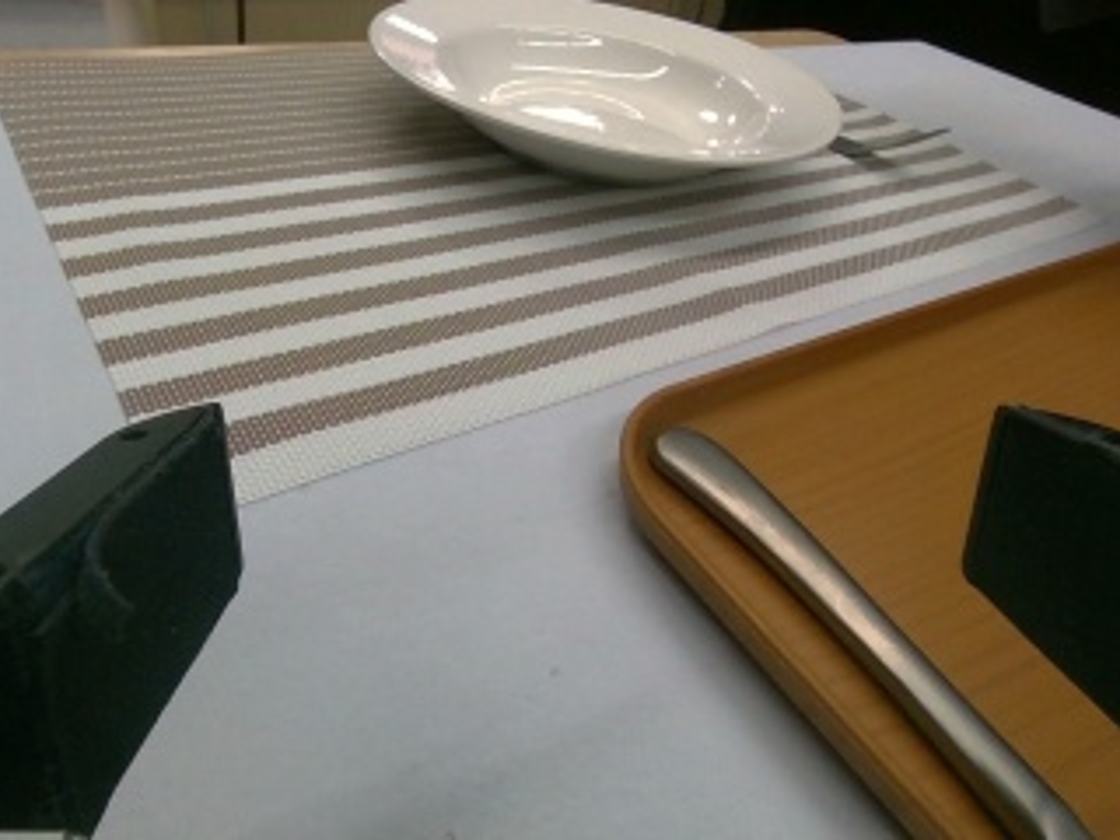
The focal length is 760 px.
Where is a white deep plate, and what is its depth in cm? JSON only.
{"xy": [621, 96], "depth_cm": 39.2}
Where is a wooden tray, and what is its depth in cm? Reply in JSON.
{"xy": [1111, 341], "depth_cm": 27.9}
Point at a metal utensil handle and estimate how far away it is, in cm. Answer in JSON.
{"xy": [694, 463], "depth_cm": 18.6}
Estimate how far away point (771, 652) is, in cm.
14.7
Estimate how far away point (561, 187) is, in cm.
31.8
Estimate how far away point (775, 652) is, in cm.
14.6
